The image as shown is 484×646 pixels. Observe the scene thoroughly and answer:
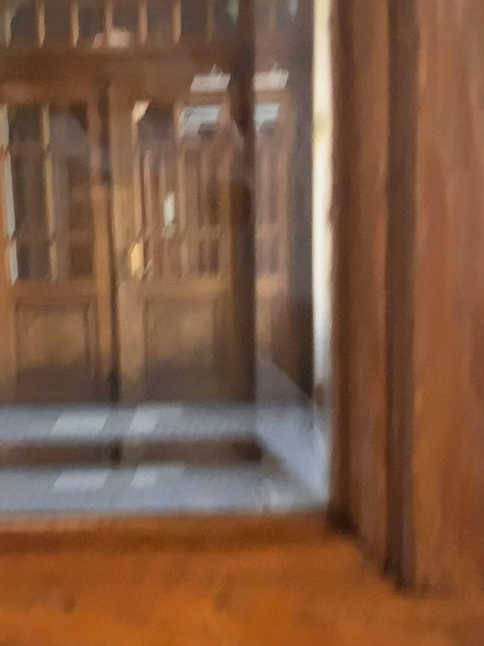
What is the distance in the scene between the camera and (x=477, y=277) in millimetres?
254

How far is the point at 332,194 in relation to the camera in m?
0.26

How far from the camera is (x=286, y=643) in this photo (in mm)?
263

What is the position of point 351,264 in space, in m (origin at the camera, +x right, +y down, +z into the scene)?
(0.03, -0.02, 0.26)

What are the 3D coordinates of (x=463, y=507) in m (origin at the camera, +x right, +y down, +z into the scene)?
(0.06, 0.05, 0.26)

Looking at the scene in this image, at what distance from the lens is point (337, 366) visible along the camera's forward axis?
0.27 m

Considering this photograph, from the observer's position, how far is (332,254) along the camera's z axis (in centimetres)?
26

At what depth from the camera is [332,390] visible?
0.27 m

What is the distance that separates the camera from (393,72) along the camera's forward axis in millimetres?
252

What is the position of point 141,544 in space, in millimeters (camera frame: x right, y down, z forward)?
(-28, 61, 270)

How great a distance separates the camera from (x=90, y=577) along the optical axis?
0.89 feet

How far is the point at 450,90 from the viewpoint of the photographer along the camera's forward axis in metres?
0.25
